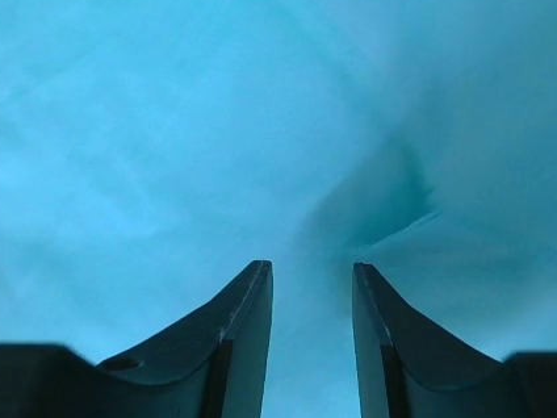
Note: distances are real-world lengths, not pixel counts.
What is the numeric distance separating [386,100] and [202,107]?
0.211ft

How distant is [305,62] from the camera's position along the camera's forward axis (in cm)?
16.1

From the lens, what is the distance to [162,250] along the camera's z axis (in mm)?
208

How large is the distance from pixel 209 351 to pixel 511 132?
11.0cm

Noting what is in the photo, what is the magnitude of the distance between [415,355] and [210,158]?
0.404ft

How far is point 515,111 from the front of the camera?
14.2 centimetres

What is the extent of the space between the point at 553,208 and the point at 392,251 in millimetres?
52

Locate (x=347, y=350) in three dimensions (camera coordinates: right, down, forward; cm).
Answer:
(2.6, 5.3, 19.1)

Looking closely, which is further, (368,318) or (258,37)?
(258,37)

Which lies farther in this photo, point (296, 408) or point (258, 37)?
point (296, 408)

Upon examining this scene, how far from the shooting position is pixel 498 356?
0.554 ft

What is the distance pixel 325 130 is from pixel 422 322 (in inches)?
3.33

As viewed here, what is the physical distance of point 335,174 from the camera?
16.9cm

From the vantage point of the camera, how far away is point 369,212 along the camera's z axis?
168 millimetres

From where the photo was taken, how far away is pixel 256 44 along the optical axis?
165 millimetres

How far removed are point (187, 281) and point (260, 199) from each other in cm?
5.1

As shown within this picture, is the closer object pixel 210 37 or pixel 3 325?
pixel 210 37

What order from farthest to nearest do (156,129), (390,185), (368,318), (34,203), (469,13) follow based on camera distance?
(34,203) → (156,129) → (390,185) → (469,13) → (368,318)

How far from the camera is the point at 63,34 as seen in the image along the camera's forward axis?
192 millimetres

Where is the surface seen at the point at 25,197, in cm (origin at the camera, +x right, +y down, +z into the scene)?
(-10.7, -0.5, 22.7)

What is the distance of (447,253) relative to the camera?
0.163 meters

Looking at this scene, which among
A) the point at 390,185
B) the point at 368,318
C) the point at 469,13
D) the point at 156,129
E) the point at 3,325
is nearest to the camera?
the point at 368,318

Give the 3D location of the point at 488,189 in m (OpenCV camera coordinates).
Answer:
(0.064, -0.006, 0.152)
